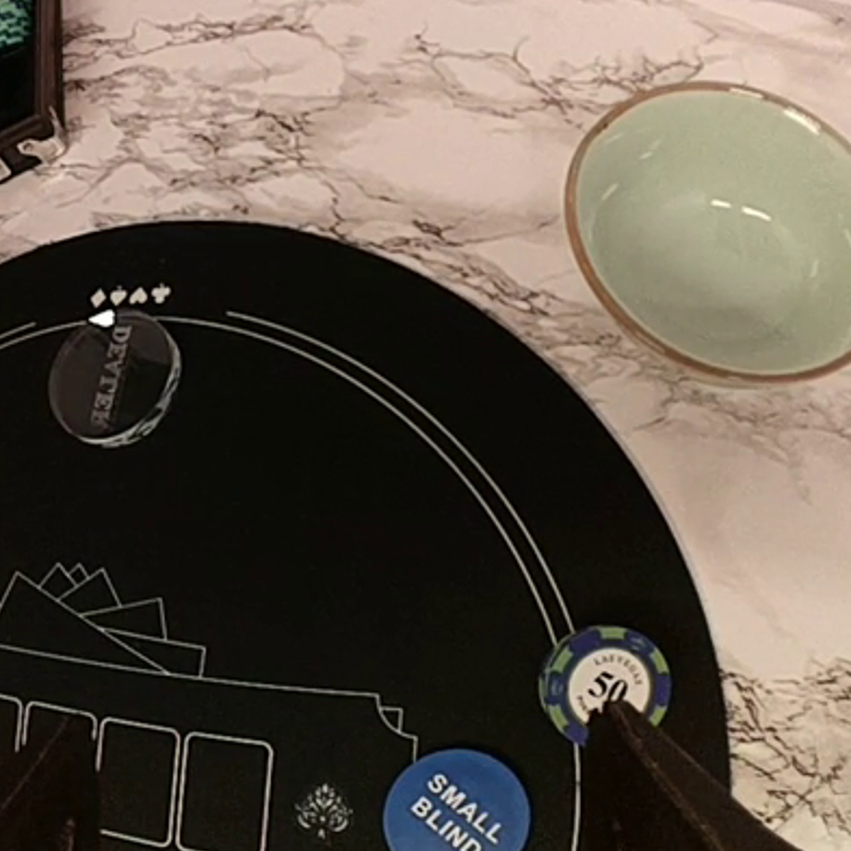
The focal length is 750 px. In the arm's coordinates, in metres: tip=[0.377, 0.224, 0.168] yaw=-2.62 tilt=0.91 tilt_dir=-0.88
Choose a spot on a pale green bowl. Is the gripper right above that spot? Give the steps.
Pale green bowl: at (735, 234)
Where the gripper would land: (435, 721)
Error right in the picture: about 0.126 m
Error up in the picture: about 0.161 m
Picture right, in the arm's axes = (cos(yaw), sin(yaw)) = (cos(-2.62), sin(-2.62)) = (-0.867, -0.498)
Picture up, in the arm's axes = (-sin(yaw), cos(yaw)) = (0.498, -0.867)
Move = error right * picture right + error up * picture up = 0.126 * (-0.867, -0.498) + 0.161 * (0.498, -0.867) = (-0.029, -0.202) m
Target = tip + move = (0.377, 0.224) + (-0.029, -0.202) = (0.348, 0.022) m
Length of the move = sqrt((-0.029)^2 + (-0.202)^2) = 0.204 m
Lined up (within 0.02 m)? 0.204 >= 0.02, so no
